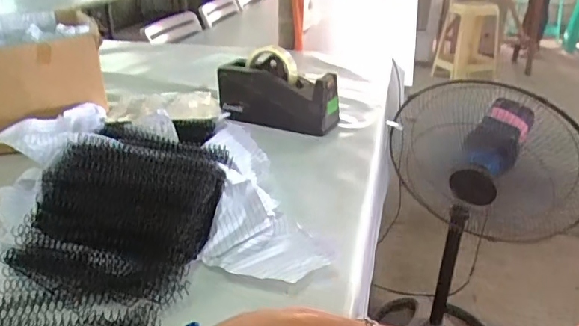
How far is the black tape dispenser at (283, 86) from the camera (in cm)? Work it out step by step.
Edge pixels: (216, 76), (339, 99)
True size ≈ 21.1 cm
Size in the image = √((339 − 216)² + (99 − 76)²) = 125 px
Focal length ≈ 480 px
Depth = focal length × true size / size in the image = 480 × 21.1 / 125 = 81.0 cm
